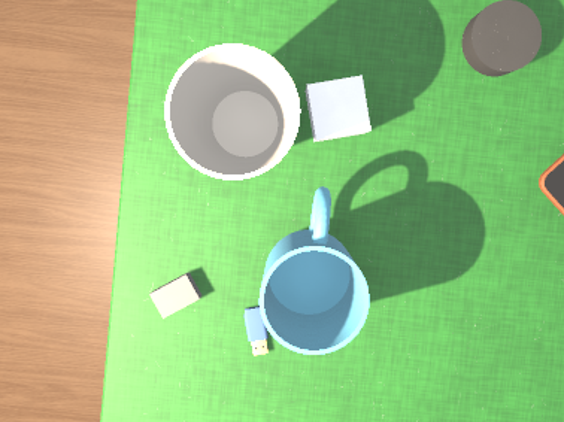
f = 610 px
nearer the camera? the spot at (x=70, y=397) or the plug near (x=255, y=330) the plug near (x=255, y=330)
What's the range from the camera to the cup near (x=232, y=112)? roughly 479 mm
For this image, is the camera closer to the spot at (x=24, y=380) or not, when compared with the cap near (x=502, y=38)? nope
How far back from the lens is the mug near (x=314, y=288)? roughly 489 mm
